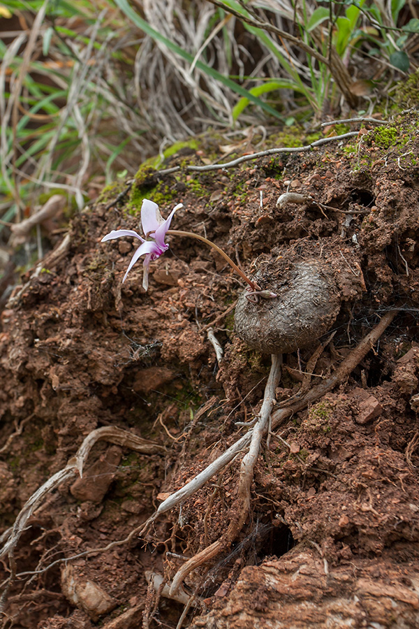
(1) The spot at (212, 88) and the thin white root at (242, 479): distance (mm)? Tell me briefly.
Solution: Best guess: 303mm.
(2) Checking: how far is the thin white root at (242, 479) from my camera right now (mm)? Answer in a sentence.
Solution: The thin white root at (242, 479) sits about 247mm away.
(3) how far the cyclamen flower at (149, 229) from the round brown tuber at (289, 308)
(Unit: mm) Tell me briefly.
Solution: Close to 69mm.
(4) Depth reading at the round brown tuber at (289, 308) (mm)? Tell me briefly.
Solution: About 260mm.
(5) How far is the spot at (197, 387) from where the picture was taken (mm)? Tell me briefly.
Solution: Looks like 308mm.
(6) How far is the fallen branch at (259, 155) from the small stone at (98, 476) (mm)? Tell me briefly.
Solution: About 189mm, straight-line.
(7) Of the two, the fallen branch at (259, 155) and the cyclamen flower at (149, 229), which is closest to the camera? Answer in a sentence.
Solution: Pretty sure it's the cyclamen flower.
